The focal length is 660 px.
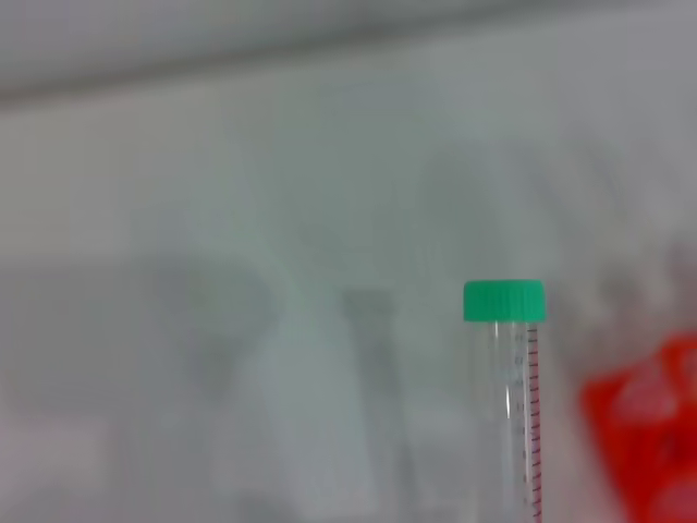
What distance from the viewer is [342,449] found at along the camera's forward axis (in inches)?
9.29

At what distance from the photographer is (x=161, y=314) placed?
23.9 cm

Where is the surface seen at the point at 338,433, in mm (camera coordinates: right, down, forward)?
(-1, 60, 238)

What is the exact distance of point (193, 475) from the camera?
22.0 cm

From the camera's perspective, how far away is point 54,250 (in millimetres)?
238

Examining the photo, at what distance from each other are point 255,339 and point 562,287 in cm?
13.6

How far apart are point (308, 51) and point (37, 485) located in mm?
208

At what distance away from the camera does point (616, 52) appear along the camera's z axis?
0.355 metres

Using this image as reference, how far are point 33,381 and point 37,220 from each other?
2.32 inches

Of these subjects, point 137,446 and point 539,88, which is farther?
point 539,88

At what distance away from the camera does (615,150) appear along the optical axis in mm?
327

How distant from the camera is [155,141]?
266mm

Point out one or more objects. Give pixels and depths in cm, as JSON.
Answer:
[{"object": "rack", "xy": [648, 437], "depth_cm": 25.2}]

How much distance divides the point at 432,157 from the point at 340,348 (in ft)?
0.333

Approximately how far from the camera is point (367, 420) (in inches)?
9.55

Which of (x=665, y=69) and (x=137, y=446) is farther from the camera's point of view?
(x=665, y=69)

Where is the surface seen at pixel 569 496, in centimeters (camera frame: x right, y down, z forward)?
(8.5, 8.7, 25.1)

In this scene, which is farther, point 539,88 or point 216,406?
point 539,88
